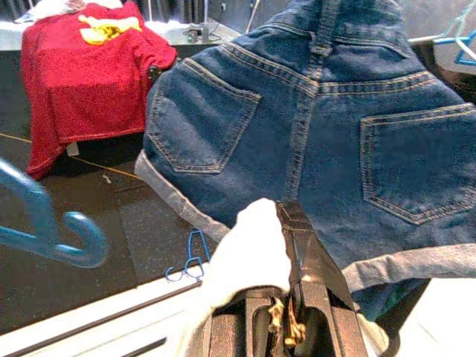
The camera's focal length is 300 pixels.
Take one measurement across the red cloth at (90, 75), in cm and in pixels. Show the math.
Physical size: about 63.7 cm
Edge pixels: (30, 103), (166, 41)
Size in pixels = sqrt((166 - 30)^2 + (103 - 41)^2) = 149 px
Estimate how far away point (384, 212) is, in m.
0.300
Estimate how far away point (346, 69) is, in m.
0.264
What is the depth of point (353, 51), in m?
0.258
